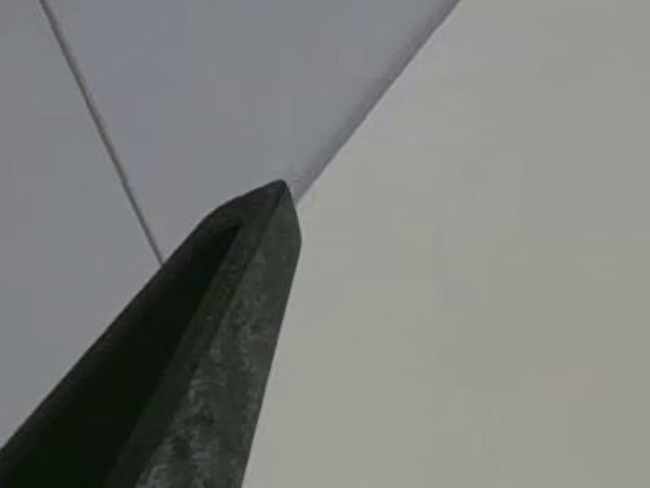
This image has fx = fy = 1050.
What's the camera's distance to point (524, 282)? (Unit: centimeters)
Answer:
About 36.5 centimeters
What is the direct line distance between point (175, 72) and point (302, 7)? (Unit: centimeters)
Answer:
About 8.6 centimeters
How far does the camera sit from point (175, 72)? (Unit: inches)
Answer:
About 14.9 inches
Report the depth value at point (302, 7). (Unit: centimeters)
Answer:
About 44.3 centimeters
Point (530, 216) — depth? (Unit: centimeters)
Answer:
About 39.4 centimeters
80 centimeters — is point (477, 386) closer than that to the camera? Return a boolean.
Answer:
True
